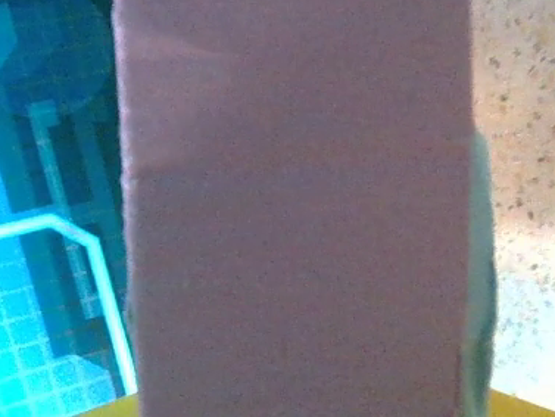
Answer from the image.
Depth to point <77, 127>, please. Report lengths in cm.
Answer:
76.9 centimeters
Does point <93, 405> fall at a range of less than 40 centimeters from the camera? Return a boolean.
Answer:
false
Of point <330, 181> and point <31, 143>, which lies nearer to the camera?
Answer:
point <330, 181>
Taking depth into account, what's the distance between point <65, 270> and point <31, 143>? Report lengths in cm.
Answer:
17.3 centimeters
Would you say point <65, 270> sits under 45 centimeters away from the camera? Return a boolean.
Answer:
false
